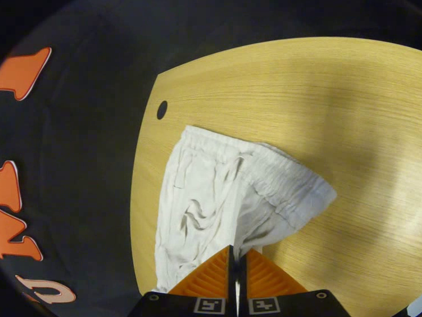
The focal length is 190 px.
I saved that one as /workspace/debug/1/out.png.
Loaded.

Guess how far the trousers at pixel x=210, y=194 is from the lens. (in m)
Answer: 0.272
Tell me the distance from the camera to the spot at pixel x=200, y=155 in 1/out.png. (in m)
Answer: 0.298
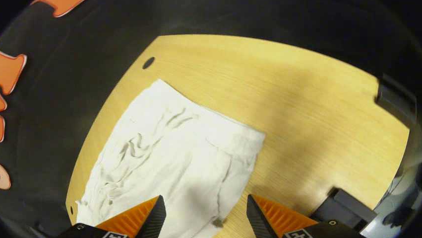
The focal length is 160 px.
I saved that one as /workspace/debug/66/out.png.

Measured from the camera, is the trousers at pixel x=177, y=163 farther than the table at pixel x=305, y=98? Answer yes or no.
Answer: yes
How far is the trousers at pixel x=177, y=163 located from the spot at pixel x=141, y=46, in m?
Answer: 0.543
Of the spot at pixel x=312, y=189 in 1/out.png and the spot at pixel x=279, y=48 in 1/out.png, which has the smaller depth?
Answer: spot at pixel x=312, y=189 in 1/out.png
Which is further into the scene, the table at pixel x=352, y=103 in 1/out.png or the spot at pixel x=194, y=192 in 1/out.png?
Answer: spot at pixel x=194, y=192 in 1/out.png
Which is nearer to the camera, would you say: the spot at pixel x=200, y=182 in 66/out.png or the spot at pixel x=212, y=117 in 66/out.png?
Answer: spot at pixel x=200, y=182 in 66/out.png
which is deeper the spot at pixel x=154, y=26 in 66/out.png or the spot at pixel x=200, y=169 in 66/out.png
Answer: spot at pixel x=154, y=26 in 66/out.png
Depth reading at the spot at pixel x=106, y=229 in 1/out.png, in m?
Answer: 0.510
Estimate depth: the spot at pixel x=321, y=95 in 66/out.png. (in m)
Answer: 0.184
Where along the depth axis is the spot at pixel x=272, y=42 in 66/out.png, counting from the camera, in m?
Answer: 0.271
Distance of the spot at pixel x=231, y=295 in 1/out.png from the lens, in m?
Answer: 0.069
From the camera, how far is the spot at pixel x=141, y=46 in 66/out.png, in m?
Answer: 0.525
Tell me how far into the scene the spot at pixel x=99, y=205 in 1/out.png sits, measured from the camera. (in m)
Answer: 0.489
